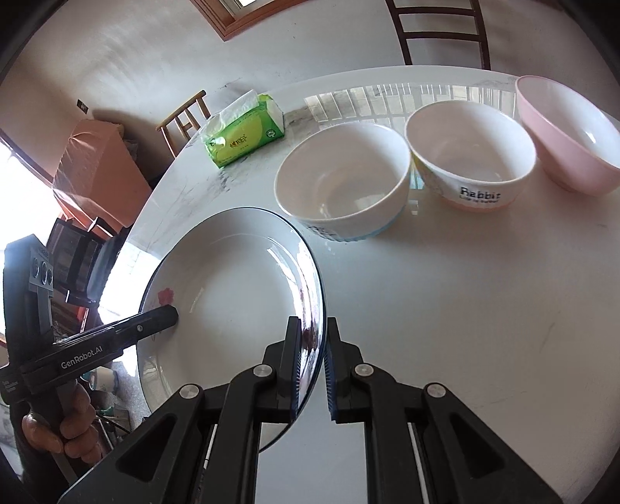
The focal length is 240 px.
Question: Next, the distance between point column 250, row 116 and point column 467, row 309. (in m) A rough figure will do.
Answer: That's roughly 0.38 meters.

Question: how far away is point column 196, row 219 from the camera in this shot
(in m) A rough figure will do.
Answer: I'd estimate 0.36 meters.

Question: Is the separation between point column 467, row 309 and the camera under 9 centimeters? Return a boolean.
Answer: False

